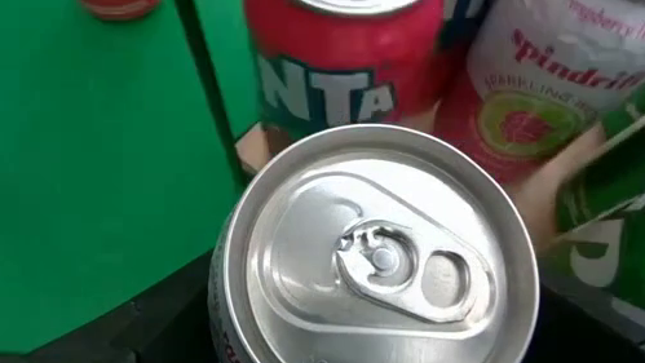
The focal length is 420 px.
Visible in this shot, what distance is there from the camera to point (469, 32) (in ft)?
0.600

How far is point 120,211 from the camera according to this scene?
0.854 feet

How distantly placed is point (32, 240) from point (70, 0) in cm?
19.2

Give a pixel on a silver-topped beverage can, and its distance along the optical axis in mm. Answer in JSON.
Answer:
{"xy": [376, 277], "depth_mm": 72}

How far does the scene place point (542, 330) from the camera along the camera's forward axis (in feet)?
0.259

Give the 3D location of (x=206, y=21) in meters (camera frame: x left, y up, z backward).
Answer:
(0.088, 0.122, -0.325)

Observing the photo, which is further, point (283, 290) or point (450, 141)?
point (450, 141)

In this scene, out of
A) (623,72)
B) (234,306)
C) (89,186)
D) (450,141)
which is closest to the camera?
(234,306)

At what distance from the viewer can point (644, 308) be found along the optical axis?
10.7 centimetres

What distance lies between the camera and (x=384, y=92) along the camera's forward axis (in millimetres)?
138

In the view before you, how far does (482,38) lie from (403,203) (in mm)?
122

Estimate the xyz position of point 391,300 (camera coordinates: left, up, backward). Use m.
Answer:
(-0.011, -0.020, -0.069)

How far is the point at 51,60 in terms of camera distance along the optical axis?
0.304 meters

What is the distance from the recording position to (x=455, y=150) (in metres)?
0.084

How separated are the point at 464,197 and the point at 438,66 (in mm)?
134

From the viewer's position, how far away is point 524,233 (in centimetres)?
7.8

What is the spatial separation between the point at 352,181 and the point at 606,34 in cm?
10.5

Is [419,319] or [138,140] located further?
[138,140]
